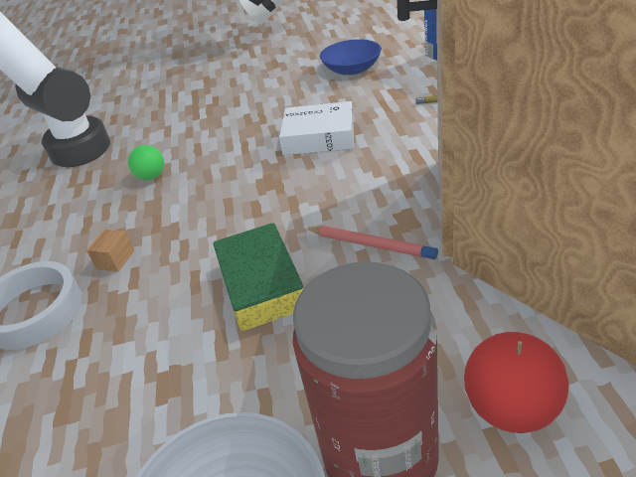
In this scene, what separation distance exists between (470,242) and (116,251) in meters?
0.35

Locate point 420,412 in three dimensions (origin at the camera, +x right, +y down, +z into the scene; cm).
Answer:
(5.6, 9.5, 31.9)

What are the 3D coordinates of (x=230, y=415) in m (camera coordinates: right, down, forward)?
(-0.060, 0.122, 0.402)

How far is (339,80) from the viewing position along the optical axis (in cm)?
85.6

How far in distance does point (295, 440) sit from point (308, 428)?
0.148ft

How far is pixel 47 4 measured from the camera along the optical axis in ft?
4.55

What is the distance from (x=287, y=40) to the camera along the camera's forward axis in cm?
100.4

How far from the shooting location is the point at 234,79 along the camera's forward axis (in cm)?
91.1

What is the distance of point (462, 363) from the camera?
0.45 meters

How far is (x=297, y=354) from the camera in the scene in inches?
12.30

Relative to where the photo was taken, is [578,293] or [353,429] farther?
[578,293]

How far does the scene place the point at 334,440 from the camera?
333 millimetres

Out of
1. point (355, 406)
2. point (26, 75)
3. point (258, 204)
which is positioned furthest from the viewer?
point (26, 75)

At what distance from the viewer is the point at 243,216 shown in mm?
638

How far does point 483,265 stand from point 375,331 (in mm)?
241

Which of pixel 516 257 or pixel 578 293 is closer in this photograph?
pixel 578 293

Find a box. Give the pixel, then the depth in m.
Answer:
(317, 128), 0.705 m

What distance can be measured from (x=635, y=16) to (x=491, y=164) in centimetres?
14.9
